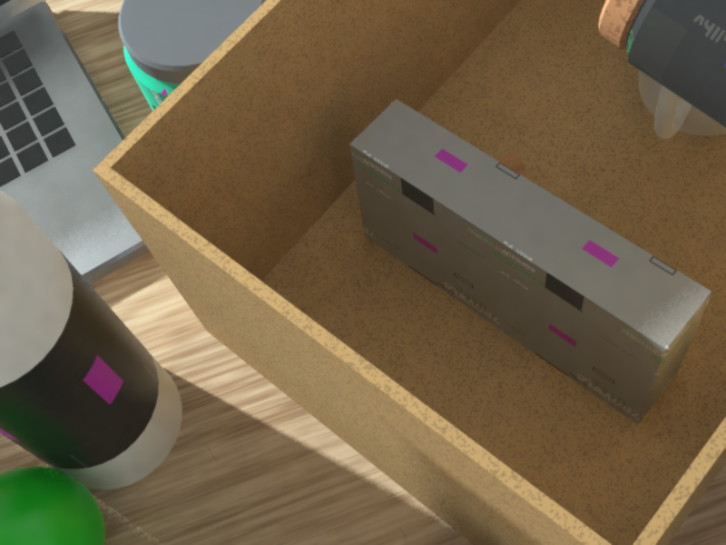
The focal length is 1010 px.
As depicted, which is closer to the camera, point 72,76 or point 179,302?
point 179,302

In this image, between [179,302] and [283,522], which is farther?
[179,302]

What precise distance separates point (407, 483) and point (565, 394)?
9.6cm

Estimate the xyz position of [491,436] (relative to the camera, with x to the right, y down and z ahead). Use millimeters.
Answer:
(65, 83, 517)

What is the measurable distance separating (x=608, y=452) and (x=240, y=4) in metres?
0.300

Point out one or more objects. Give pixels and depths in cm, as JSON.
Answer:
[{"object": "box", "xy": [525, 260], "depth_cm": 46.2}]

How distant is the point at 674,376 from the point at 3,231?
329 millimetres

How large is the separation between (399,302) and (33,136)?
10.18 inches

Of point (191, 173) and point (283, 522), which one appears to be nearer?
point (191, 173)

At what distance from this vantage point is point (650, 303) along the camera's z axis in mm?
444

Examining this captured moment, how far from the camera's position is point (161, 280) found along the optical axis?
1.931 ft

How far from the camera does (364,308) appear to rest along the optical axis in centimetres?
55.9

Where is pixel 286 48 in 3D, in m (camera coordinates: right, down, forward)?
(-0.035, -0.103, 0.469)

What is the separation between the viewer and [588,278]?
45.3 centimetres

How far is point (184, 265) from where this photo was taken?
0.446m

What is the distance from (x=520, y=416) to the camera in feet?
1.703

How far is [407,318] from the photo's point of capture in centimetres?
55.2

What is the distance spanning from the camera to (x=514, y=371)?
530 mm
